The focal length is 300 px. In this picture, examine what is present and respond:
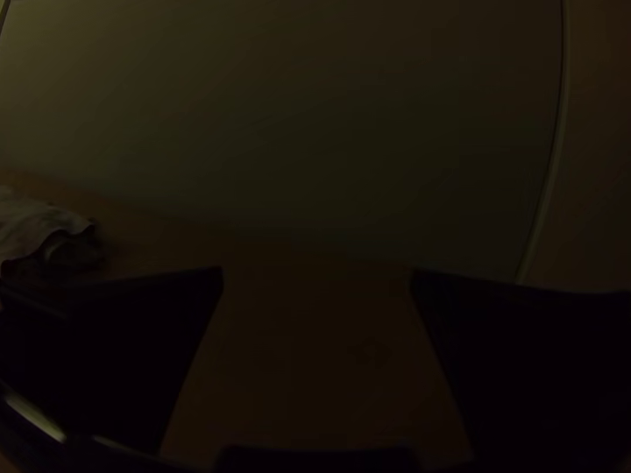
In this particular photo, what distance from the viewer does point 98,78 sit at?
1.625 ft

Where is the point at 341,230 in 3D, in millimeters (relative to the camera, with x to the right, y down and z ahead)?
(52, -11, 605)

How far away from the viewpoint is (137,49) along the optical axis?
0.48m

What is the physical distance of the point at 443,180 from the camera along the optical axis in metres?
0.57

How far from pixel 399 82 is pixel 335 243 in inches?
13.61

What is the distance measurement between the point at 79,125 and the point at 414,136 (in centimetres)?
78.0

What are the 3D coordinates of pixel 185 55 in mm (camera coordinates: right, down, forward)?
(-269, -360, 490)

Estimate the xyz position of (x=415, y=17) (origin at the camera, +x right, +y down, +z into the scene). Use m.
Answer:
(0.204, -0.434, 0.460)

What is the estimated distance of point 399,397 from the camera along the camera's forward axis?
246 mm

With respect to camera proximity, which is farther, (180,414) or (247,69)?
(247,69)

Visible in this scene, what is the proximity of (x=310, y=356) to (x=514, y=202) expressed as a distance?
1.922ft

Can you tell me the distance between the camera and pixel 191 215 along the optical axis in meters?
0.60

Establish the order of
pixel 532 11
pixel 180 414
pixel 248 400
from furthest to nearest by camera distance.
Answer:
pixel 532 11, pixel 248 400, pixel 180 414

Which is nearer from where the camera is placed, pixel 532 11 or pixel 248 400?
pixel 248 400

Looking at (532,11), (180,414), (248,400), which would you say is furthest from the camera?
(532,11)

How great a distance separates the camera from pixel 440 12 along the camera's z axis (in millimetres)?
453

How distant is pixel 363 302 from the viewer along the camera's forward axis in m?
0.41

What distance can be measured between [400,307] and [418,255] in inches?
9.39

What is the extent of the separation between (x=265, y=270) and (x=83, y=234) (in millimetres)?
279

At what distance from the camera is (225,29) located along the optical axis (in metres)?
0.47

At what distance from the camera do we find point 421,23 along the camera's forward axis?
1.525 feet

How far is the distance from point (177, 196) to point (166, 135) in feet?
0.43

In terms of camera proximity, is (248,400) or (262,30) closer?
(248,400)
